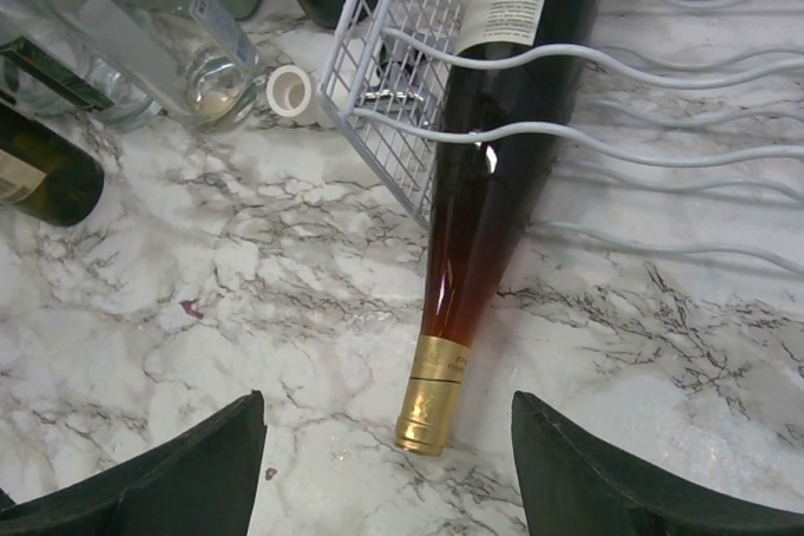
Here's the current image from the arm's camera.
Seen from the camera, does reaching the bottle @ x=17, y=165 from its right put the hand between the gold foil cap @ x=422, y=432 and the bottle @ x=17, y=165?
Answer: Yes.
Exchanging the bottle @ x=17, y=165 with the gold foil cap @ x=422, y=432, does the gold foil cap @ x=422, y=432 travel toward the image's right or left side?
Answer: Left.
